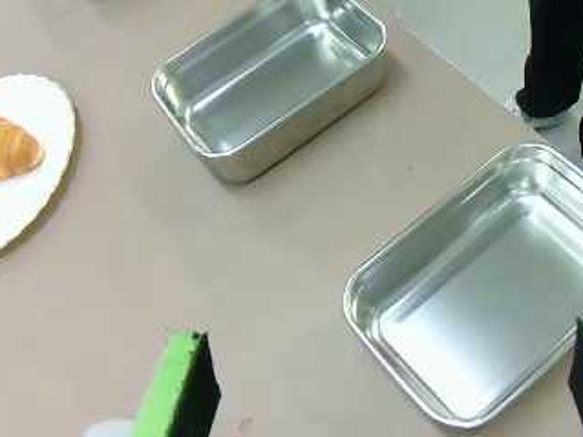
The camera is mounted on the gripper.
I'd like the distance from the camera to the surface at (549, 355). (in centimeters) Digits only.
39.4
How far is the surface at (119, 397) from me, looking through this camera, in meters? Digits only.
0.476
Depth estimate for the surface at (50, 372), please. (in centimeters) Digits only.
50.0
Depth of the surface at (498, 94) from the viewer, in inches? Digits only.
64.7
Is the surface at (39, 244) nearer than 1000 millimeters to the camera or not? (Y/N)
Y.
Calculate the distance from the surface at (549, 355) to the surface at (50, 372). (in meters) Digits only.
0.376
